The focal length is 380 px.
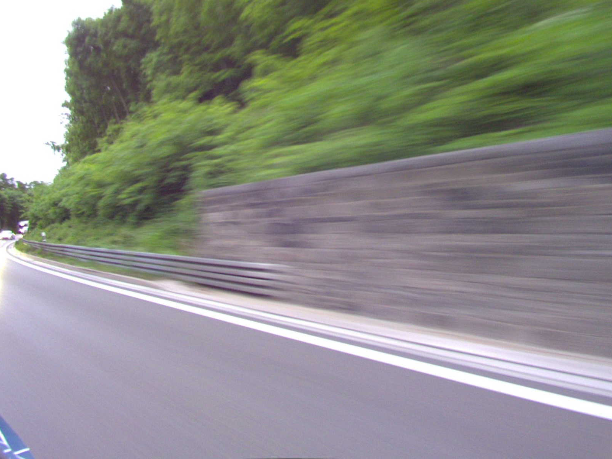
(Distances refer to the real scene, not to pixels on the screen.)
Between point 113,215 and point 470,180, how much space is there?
24.2 metres

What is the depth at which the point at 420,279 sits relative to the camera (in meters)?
5.84

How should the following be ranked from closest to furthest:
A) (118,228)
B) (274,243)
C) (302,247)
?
(302,247) < (274,243) < (118,228)

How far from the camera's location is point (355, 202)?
267 inches

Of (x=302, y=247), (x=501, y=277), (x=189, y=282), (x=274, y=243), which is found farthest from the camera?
(x=189, y=282)

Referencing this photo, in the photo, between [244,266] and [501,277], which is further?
[244,266]

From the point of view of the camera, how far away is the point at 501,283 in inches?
202

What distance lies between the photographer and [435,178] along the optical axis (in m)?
5.78

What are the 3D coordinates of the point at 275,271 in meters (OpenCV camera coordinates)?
(-0.65, 0.84, 8.01)

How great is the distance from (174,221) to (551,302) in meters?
14.8

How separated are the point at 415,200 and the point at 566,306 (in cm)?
234

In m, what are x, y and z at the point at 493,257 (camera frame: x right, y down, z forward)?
(2.52, 0.37, 5.24)

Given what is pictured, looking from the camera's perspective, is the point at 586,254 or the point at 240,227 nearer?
the point at 586,254

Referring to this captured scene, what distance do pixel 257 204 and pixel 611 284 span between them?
6.23 meters

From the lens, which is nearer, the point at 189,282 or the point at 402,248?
the point at 402,248

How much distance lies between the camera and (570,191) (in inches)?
186

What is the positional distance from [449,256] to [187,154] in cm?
1359

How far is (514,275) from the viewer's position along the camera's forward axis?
16.5ft

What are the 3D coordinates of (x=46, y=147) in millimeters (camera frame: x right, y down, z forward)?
(-46478, -14329, 66661)

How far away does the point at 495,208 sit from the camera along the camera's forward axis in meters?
5.28

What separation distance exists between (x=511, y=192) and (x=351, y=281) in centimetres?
281

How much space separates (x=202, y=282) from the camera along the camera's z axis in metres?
9.82

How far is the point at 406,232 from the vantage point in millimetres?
6069
